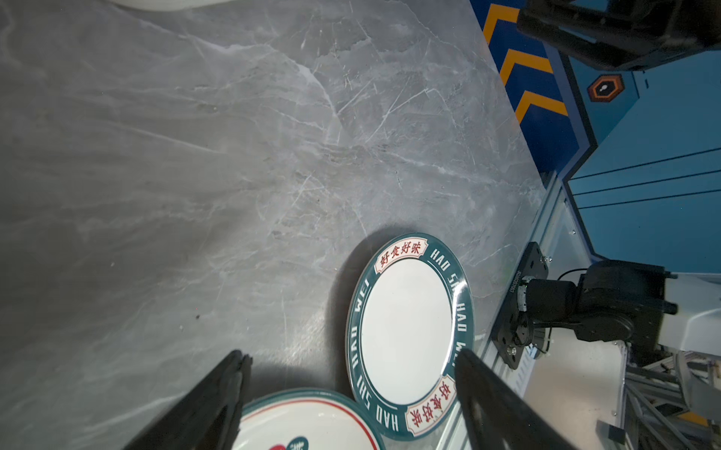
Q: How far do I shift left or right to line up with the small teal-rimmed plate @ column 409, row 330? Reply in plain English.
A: For the fingers to line up with the small teal-rimmed plate @ column 409, row 330, the hand should shift 6.4cm to the right.
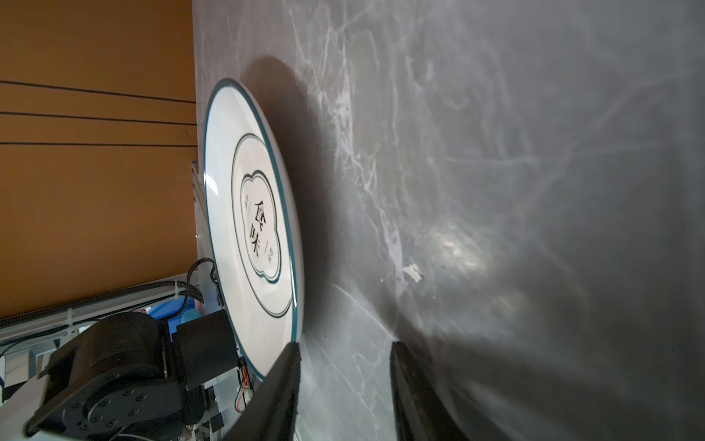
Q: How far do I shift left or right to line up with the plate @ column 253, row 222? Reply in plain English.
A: For the fingers to line up with the plate @ column 253, row 222, the hand should shift 7.1cm to the left.
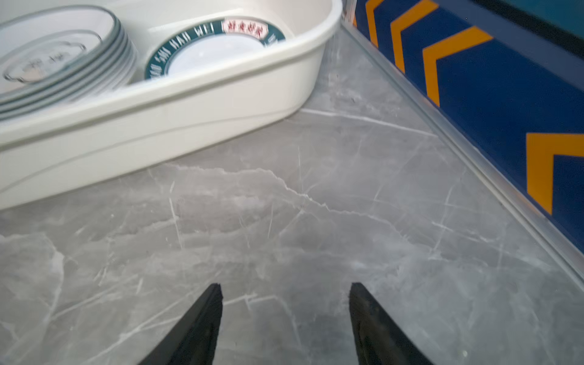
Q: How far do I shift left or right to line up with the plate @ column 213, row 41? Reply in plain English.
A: For the fingers to line up with the plate @ column 213, row 41, the hand should shift 10.2cm to the left.
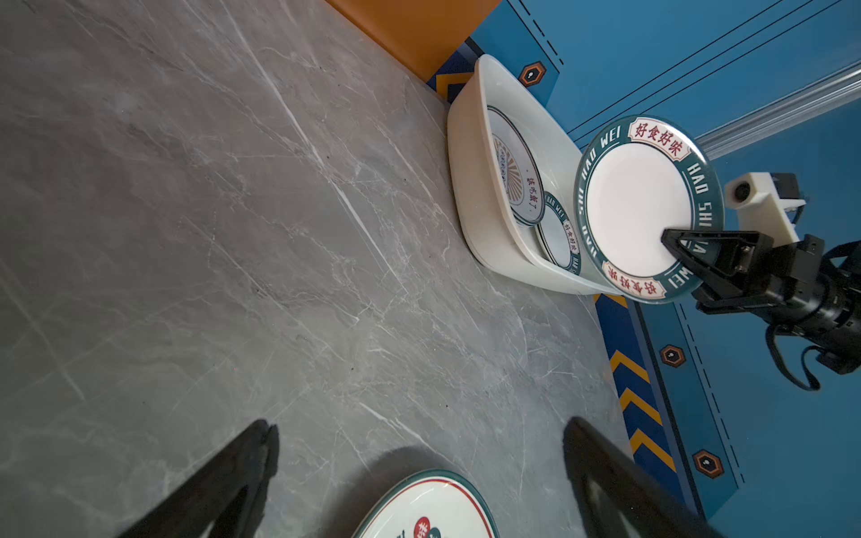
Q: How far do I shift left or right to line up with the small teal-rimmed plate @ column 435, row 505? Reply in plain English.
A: For the fingers to line up with the small teal-rimmed plate @ column 435, row 505, the hand should shift 1.5cm to the right.
